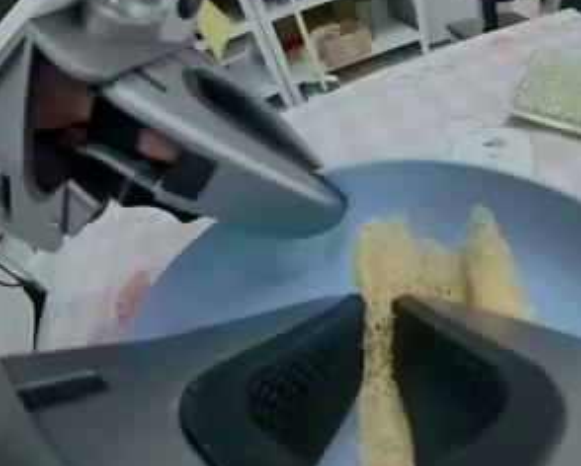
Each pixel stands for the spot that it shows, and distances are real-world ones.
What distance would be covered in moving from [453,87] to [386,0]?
207.1 centimetres

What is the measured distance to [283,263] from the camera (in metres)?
0.15

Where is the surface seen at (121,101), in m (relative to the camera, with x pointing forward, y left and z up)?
(0.083, 0.053, 0.035)

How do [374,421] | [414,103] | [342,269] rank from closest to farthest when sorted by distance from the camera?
[374,421], [342,269], [414,103]

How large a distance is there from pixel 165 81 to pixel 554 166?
22.1cm

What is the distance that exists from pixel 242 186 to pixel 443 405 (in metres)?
0.10

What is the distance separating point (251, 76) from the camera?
160.8 centimetres

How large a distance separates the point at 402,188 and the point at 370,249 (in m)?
0.03

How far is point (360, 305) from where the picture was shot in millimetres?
107

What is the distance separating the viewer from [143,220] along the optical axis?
0.955ft

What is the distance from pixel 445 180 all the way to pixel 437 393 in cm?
8.2

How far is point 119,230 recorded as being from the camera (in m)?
0.30

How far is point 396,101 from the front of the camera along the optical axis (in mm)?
242

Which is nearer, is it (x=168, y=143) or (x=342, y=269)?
(x=168, y=143)

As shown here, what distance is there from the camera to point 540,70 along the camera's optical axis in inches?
6.37

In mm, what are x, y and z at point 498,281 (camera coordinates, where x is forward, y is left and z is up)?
(97, -77, -23)

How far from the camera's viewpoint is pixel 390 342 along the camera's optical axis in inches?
4.33

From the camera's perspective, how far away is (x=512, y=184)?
9.5 centimetres

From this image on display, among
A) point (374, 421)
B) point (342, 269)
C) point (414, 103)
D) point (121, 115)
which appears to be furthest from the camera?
point (414, 103)

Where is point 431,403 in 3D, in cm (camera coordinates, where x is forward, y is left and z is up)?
(8.8, -4.2, -5.9)

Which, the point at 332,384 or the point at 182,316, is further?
the point at 182,316

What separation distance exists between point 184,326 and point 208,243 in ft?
0.15

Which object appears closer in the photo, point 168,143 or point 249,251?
point 168,143
